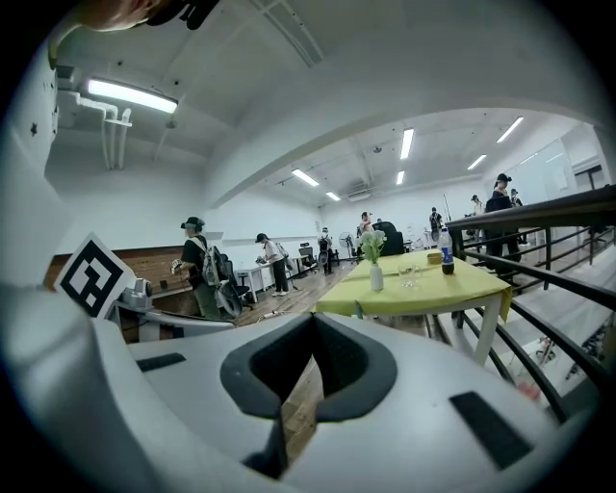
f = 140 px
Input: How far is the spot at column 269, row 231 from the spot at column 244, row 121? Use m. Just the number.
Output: 2.88
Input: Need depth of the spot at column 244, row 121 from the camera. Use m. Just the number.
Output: 1.91
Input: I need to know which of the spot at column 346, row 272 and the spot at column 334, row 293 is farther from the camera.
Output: spot at column 346, row 272
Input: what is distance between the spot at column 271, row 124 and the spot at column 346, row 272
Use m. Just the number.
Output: 4.36
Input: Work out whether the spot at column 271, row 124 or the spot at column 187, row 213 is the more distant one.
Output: spot at column 187, row 213
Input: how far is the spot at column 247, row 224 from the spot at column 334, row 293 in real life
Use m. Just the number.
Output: 3.44
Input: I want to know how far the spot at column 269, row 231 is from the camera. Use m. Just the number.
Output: 4.21
